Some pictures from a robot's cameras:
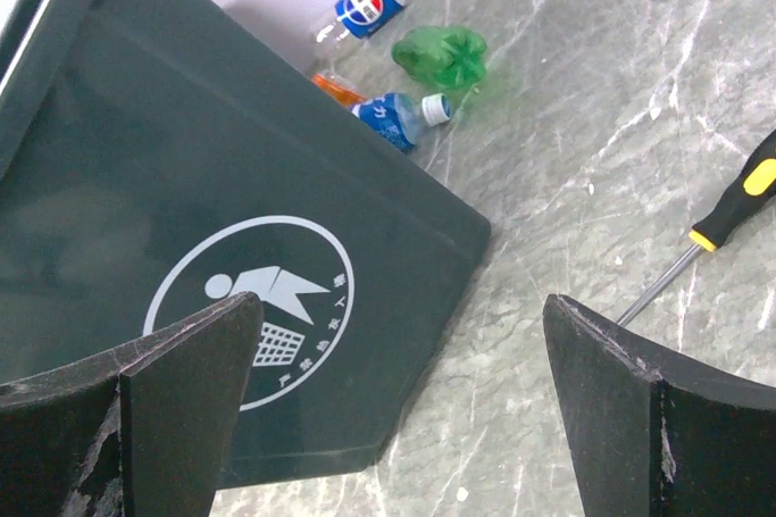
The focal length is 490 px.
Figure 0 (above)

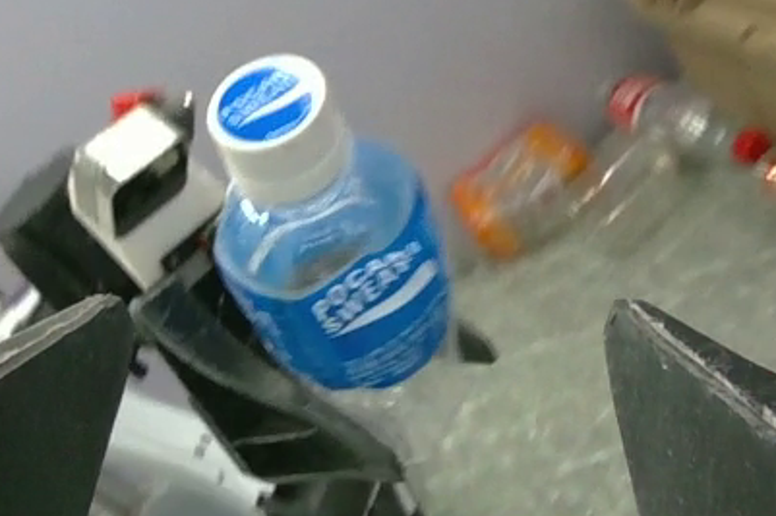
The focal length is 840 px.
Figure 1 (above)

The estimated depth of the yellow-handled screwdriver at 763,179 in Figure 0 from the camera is 0.30 m.
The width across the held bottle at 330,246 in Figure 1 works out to 0.06 m.
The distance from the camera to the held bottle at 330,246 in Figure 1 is 0.22 m.
